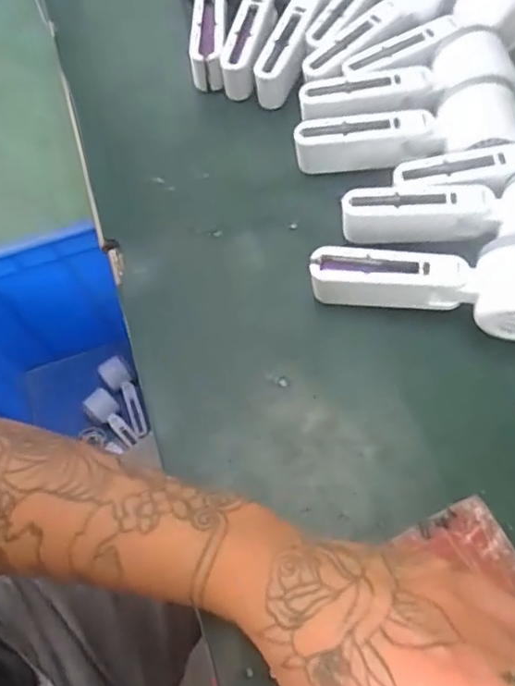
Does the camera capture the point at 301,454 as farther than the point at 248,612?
Yes

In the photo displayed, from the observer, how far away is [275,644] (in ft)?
0.91

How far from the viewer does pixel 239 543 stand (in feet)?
0.98

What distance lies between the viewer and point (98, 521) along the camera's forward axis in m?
0.31

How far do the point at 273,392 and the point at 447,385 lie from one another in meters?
0.12

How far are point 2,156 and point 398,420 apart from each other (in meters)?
1.42

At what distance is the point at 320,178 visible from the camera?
48.7 cm

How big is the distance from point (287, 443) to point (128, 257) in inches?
7.51

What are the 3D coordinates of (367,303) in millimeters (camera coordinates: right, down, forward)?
(79, -28, 435)

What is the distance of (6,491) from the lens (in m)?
0.32

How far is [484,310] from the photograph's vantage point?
399 mm

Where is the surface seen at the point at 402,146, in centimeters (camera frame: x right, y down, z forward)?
(11.0, -14.9, 45.5)

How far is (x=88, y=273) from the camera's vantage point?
3.404 feet

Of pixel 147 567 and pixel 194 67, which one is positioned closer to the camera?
pixel 147 567

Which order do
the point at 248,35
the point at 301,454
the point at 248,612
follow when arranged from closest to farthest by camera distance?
the point at 248,612 < the point at 301,454 < the point at 248,35

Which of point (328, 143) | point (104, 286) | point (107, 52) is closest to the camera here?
point (328, 143)

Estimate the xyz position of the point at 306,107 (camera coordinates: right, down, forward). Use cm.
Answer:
(3.9, -18.4, 47.2)

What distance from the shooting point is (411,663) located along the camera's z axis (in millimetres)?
248

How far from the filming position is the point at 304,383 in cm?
42.4

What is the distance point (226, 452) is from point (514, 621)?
195 millimetres

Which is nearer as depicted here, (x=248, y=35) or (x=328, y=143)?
(x=328, y=143)

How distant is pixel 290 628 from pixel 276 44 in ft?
1.42

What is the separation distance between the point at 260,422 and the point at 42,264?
2.245 feet
